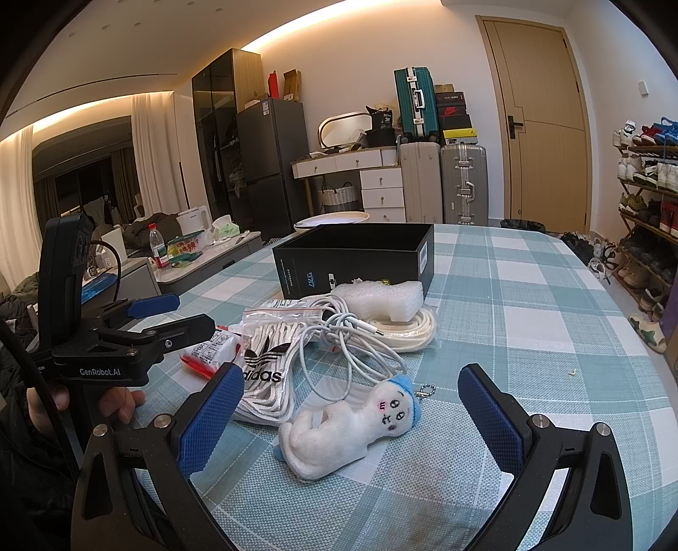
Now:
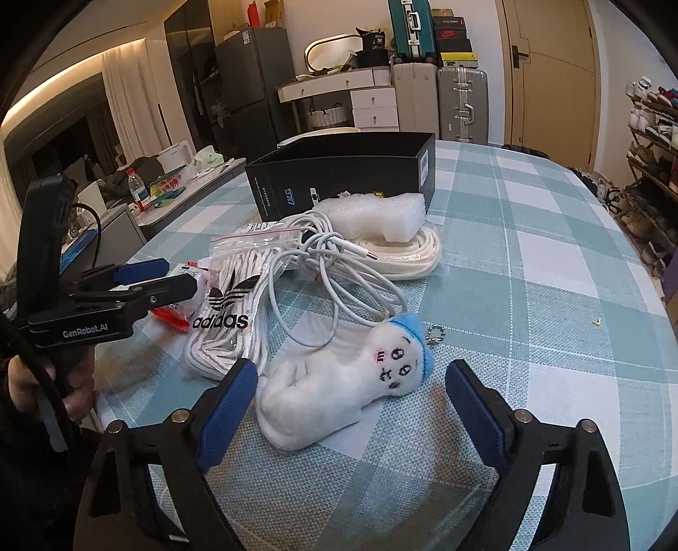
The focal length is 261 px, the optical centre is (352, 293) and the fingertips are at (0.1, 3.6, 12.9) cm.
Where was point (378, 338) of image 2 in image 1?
[379, 393]
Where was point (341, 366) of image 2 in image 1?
[353, 413]
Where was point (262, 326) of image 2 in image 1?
[290, 382]
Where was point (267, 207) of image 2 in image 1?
[289, 286]
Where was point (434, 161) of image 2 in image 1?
[433, 249]
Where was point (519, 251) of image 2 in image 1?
[504, 324]
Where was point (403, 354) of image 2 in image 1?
[399, 404]
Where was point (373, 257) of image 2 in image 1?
[380, 334]
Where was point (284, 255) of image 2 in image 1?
[310, 329]
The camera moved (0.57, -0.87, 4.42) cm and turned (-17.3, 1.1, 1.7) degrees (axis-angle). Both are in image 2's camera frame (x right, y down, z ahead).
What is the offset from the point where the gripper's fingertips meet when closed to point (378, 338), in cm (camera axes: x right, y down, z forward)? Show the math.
Same point in image 1: (379, 393)
Lens distortion: too large to triangulate
Estimated depth ≈ 11.8 cm
Right of the camera = (x - centre x) · depth / focal length = (378 - 352) · 11.8 / 261 = 1.2 cm
Down from the camera = (y - centre y) · depth / focal length = (338 - 293) · 11.8 / 261 = 2.0 cm
Offset = (right, down, depth) - fingertips = (1.2, 2.0, 11.8) - (0.1, 3.6, 12.9) = (1.1, -1.6, -1.1) cm
If I closed now, would that point be between the fingertips? no
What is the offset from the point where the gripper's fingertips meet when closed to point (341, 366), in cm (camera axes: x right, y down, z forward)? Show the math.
Same point in image 1: (353, 413)
Lens distortion: too large to triangulate
Estimated depth ≈ 11.1 cm
Right of the camera = (x - centre x) · depth / focal length = (341 - 352) · 11.1 / 261 = -0.5 cm
Down from the camera = (y - centre y) · depth / focal length = (366 - 293) · 11.1 / 261 = 3.1 cm
Offset = (right, down, depth) - fingertips = (-0.5, 3.1, 11.1) - (0.1, 3.6, 12.9) = (-0.6, -0.5, -1.8) cm
If I closed now, would that point be between the fingertips? yes
